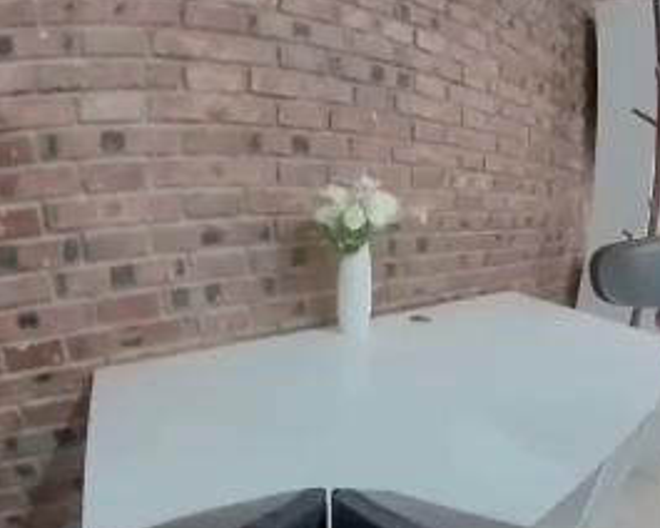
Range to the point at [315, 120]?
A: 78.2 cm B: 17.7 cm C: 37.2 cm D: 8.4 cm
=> A
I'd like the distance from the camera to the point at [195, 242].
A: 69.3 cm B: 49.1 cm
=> A
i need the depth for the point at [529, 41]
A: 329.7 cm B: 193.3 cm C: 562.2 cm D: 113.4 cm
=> D
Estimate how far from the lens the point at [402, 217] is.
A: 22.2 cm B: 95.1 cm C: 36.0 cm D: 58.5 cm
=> B
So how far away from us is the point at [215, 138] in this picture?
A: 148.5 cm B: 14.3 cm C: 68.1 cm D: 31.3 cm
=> C
